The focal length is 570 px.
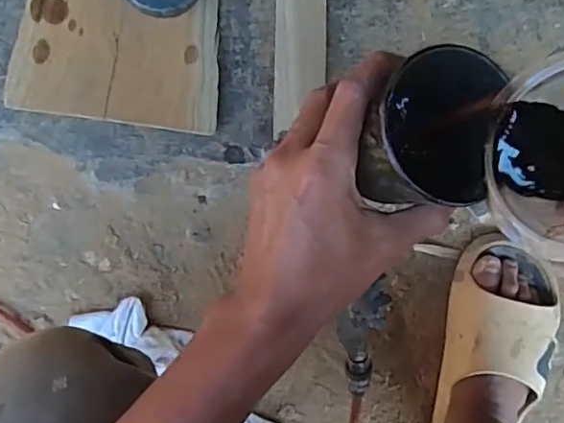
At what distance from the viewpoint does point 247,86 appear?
0.561 metres

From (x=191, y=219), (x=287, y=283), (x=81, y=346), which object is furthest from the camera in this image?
(x=191, y=219)

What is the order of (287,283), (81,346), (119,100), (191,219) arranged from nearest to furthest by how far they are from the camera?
(287,283) → (81,346) → (119,100) → (191,219)

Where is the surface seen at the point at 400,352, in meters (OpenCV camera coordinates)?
(0.132, 0.155, 0.636)

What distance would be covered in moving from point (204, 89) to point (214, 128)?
38 mm

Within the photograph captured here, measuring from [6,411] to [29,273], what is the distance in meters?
0.308

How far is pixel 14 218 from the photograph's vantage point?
24.20 inches

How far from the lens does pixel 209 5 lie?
0.546 metres

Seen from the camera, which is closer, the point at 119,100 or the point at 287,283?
the point at 287,283

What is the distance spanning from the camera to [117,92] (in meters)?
0.538

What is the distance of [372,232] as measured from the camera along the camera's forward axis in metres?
0.317

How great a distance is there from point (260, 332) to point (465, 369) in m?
0.349

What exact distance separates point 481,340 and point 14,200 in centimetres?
49.4

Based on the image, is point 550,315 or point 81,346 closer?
point 81,346

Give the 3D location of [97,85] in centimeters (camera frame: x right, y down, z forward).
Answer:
(-16.9, -11.7, 53.5)

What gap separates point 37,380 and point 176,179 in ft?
0.870

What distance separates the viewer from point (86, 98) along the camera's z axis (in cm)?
53.4

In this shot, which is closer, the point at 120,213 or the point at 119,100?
the point at 119,100

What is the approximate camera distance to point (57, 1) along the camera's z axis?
21.09 inches

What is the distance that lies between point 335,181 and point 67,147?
0.357 m

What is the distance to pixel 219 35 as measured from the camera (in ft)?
1.823

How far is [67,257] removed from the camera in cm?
61.8

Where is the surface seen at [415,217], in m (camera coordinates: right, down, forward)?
(0.078, 0.003, 0.326)
